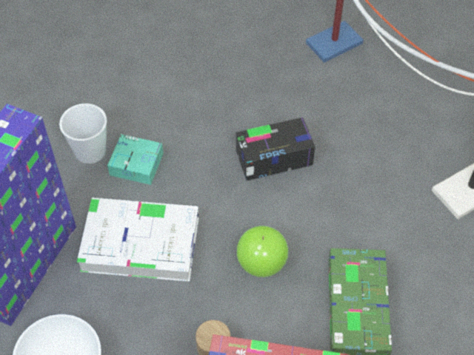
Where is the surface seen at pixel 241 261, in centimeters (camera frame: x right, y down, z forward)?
(0.6, 13.2, 132.3)

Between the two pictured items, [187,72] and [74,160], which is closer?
[74,160]

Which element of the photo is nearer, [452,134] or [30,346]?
[30,346]

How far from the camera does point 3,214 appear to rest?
1158mm

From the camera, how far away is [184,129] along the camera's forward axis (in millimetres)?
1525

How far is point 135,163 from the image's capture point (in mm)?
1443

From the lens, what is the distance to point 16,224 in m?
1.20

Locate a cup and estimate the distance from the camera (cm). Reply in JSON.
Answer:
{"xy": [84, 128], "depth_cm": 148.7}

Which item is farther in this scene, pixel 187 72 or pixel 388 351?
pixel 187 72

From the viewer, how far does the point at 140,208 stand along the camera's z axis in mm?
1391

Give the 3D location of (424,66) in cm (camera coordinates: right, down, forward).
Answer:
(35.9, -21.1, 160.8)

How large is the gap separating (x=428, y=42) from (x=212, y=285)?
0.67 meters

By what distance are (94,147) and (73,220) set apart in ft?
0.44

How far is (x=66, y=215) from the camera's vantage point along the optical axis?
1354 mm

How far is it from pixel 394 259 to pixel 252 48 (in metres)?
0.52

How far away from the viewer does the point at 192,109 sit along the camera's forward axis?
1.55 metres

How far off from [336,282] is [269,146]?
0.27m

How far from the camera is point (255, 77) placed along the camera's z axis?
159.3cm
